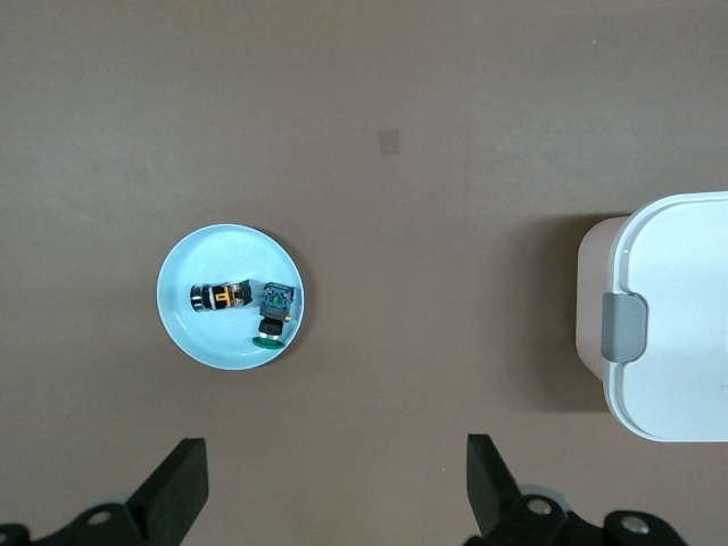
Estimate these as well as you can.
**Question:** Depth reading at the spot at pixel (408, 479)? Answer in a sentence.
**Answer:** The spot at pixel (408, 479) appears at a camera distance of 59.2 cm.

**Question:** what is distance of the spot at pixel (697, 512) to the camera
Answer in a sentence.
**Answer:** The spot at pixel (697, 512) is at a depth of 58.7 cm.

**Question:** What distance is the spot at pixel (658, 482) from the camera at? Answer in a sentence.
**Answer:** The spot at pixel (658, 482) lies at roughly 58.3 cm from the camera.

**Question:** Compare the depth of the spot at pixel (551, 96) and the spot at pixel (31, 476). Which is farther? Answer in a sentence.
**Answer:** Depth comparison of the spot at pixel (551, 96) and the spot at pixel (31, 476): the farther is the spot at pixel (31, 476).

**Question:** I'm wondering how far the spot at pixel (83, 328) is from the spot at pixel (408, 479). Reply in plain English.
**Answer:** Straight-line distance, the spot at pixel (408, 479) to the spot at pixel (83, 328): 47.7 cm.

